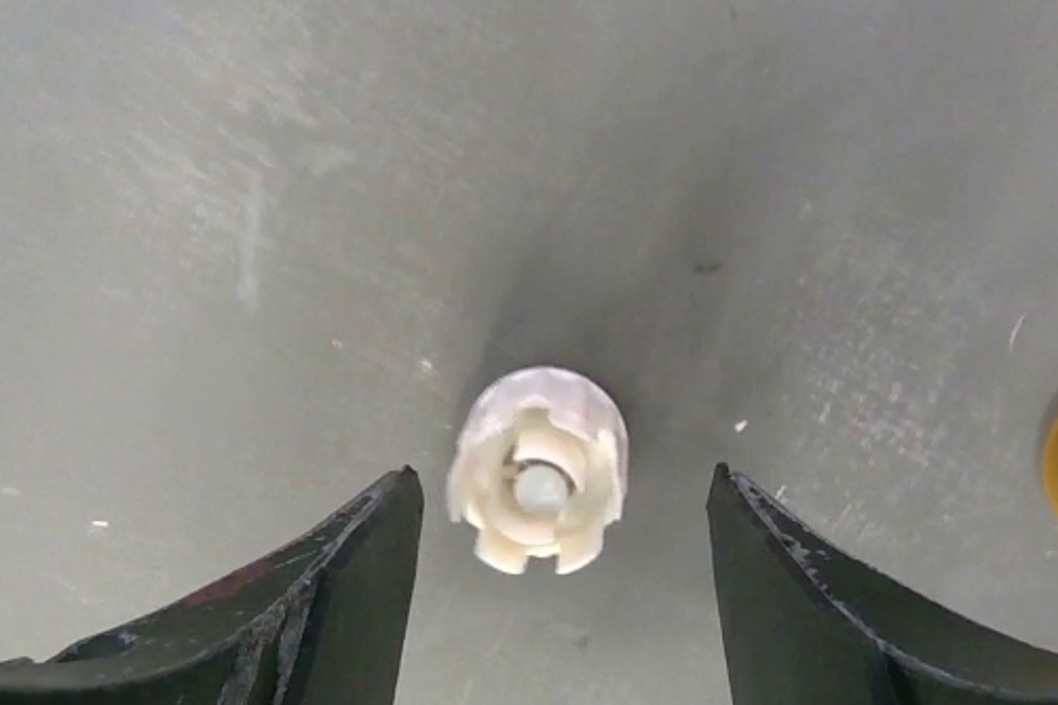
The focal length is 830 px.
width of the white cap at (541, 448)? about 3.2 centimetres
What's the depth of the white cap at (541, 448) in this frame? about 14.3 centimetres
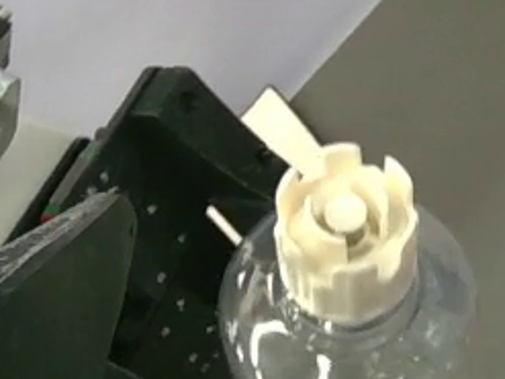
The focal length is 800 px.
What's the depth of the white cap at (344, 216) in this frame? about 17.6 centimetres
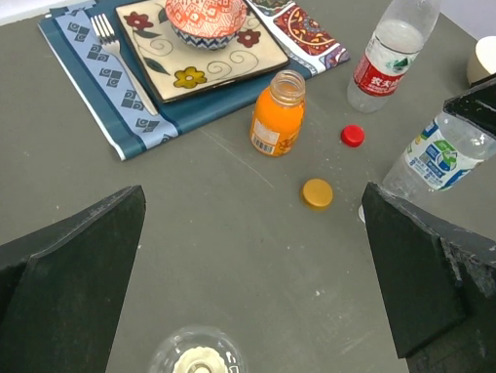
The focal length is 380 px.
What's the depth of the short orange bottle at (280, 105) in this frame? about 43.6 centimetres
